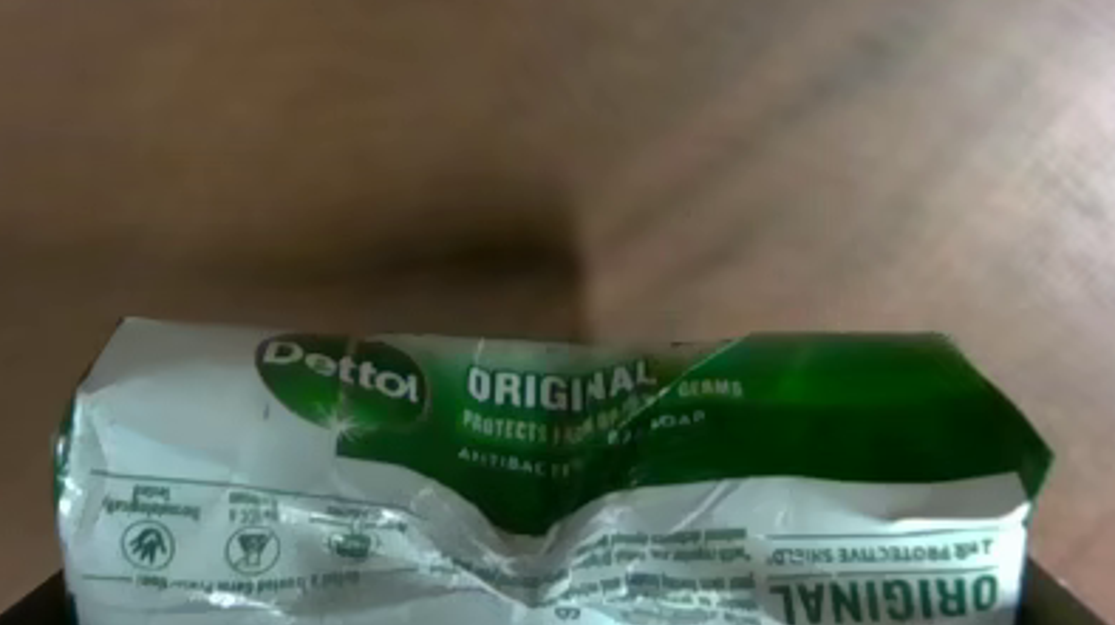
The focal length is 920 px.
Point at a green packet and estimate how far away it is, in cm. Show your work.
Location: (462, 558)
Edges: (62, 549), (1021, 561)
Size in the image = sqrt((1021 - 62)^2 + (561 - 549)^2) = 959 px
True size ≈ 7.8 cm
Distance = focal length * true size / size in the image = 920 * 7.8 / 959 = 7.5 cm
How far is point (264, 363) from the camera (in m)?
0.08
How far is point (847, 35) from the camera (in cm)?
12.2
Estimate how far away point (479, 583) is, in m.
0.07
